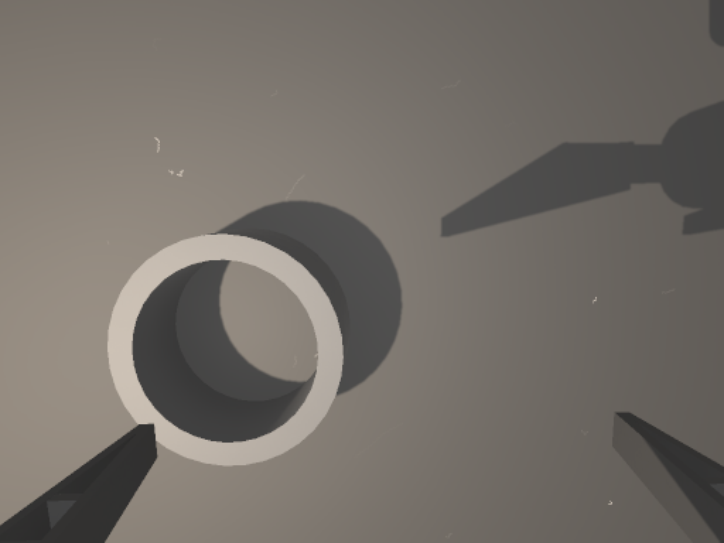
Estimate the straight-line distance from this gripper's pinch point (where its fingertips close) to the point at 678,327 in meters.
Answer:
0.204

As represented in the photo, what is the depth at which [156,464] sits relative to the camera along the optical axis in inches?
11.18

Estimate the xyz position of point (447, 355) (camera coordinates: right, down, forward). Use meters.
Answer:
(0.042, 0.041, 0.271)

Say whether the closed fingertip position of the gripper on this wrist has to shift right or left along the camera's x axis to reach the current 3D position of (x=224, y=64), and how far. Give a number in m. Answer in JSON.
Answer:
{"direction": "left", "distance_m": 0.069}

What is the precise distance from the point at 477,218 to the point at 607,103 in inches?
3.05

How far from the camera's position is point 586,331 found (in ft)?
0.876

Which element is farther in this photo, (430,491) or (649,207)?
(430,491)

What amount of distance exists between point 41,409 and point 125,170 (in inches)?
5.09

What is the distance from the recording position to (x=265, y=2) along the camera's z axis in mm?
254

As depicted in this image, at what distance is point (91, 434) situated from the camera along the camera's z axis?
28.3 cm

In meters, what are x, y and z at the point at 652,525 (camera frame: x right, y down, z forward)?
(0.145, 0.127, 0.278)

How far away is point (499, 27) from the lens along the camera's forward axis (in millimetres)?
251

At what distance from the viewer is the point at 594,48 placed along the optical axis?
0.251 meters

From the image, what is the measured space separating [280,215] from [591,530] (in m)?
0.220

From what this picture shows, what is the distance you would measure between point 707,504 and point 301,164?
0.692 ft

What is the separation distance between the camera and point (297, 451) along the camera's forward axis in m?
0.280

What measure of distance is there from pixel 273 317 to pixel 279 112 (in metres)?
0.097

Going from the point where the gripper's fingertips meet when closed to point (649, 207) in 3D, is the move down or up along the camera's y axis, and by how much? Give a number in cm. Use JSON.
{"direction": "up", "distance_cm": 6.6}

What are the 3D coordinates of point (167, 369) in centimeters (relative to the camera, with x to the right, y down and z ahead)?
(-8.9, 4.5, 25.5)

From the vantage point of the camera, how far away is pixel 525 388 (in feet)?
0.892

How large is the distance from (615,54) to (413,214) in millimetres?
115

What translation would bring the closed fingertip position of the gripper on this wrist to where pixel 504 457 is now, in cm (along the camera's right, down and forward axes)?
(6.5, 5.6, 15.4)

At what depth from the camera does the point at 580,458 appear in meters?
0.275

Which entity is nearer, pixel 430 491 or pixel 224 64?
pixel 224 64
